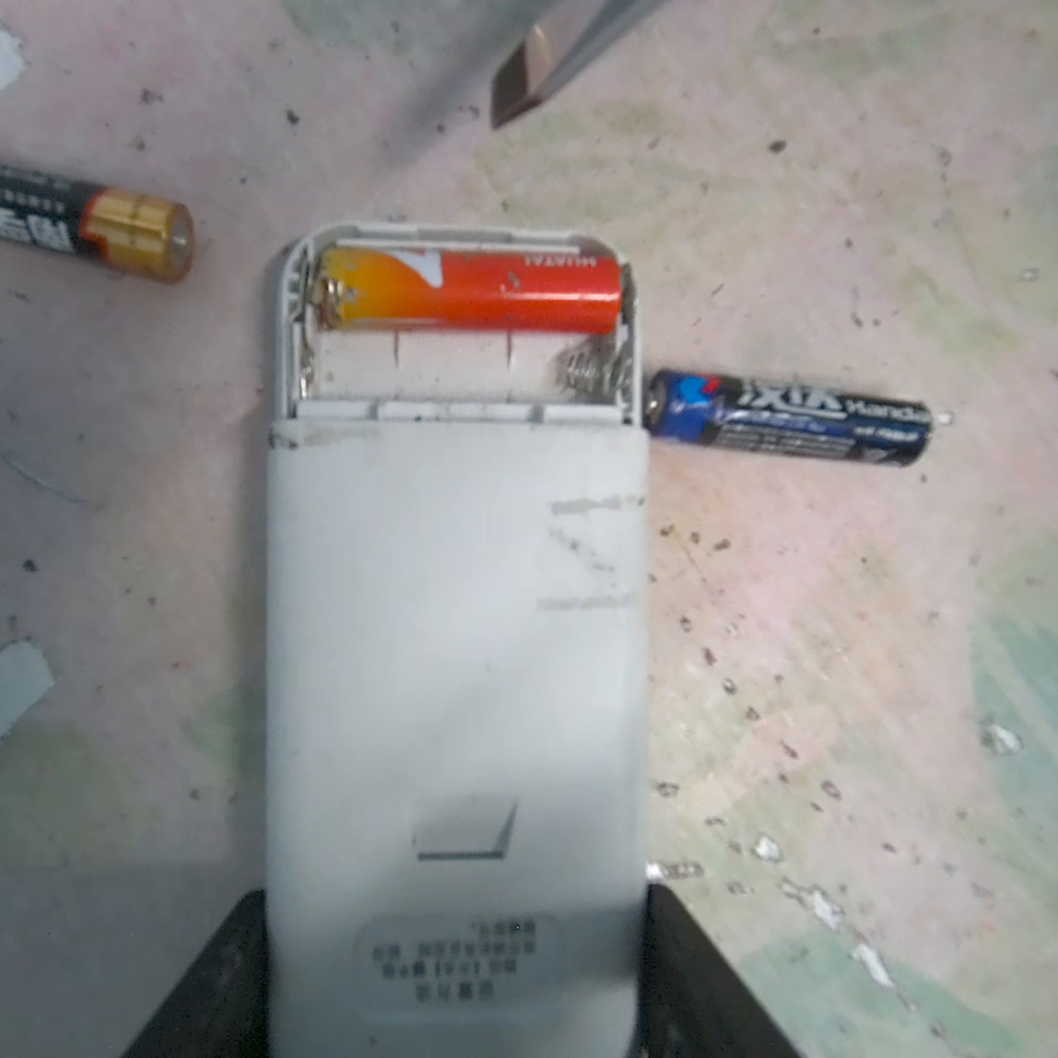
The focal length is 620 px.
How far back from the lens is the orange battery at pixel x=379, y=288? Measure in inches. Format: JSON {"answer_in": 3.7}
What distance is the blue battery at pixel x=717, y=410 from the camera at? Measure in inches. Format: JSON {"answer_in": 3.7}
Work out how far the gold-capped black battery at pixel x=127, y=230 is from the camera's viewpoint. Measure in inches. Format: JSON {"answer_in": 3.6}
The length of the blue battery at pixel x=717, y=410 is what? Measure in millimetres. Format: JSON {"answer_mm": 46}
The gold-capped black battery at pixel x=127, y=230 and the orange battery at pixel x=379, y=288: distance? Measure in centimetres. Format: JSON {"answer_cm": 3.7}
